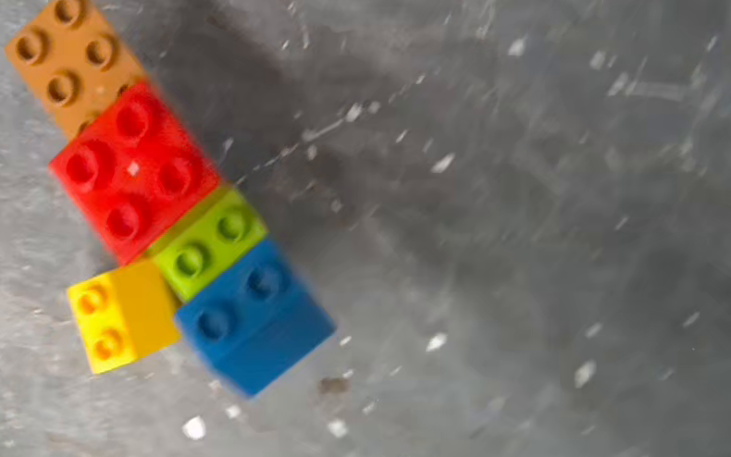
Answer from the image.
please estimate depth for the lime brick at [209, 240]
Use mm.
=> 157 millimeters, roughly.
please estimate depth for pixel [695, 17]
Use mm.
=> 261 millimeters, roughly.
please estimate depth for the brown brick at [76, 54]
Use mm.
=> 175 millimeters, roughly.
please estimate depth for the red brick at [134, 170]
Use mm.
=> 147 millimeters, roughly.
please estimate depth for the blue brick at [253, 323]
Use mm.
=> 160 millimeters, roughly.
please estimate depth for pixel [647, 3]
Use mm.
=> 259 millimeters, roughly.
